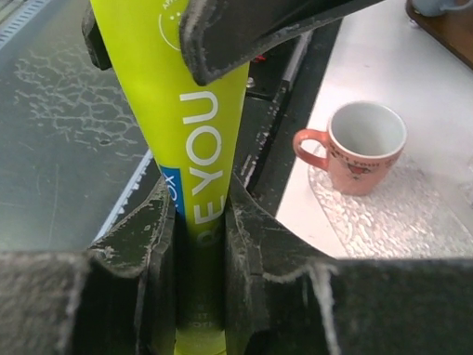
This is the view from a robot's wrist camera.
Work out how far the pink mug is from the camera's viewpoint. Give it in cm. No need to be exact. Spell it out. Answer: forty centimetres
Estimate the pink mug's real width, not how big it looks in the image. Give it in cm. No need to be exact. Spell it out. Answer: eight centimetres
